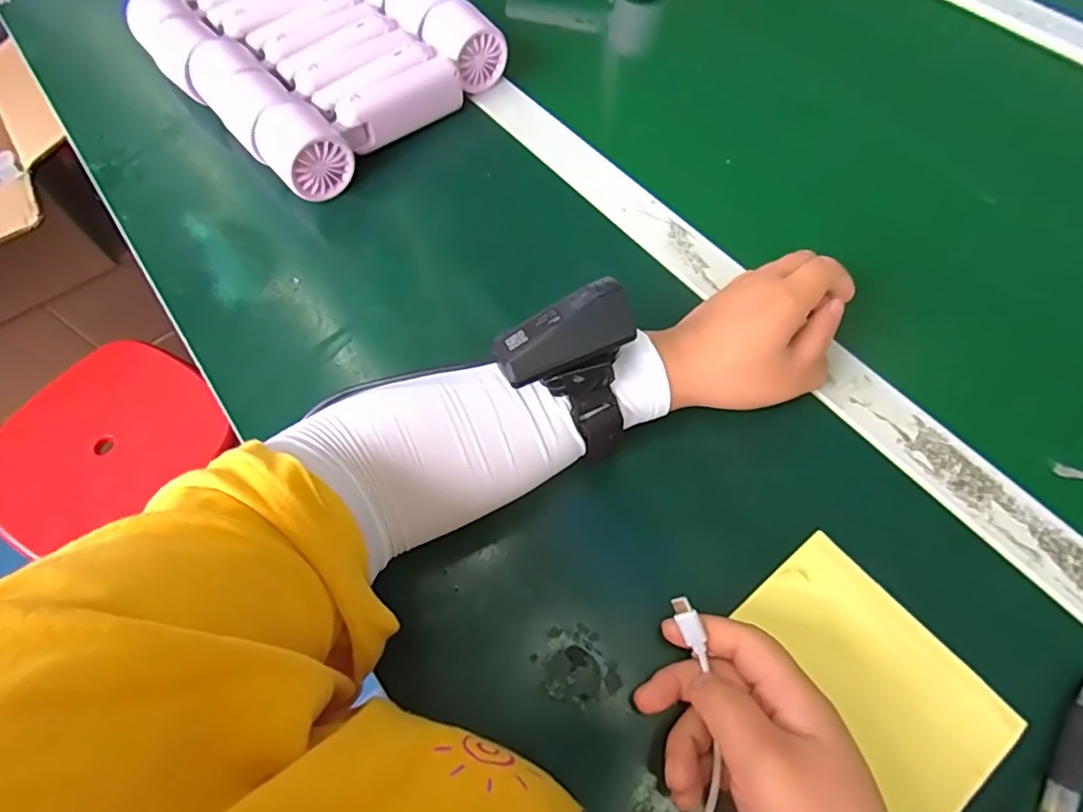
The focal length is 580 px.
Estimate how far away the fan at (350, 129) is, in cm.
46.6
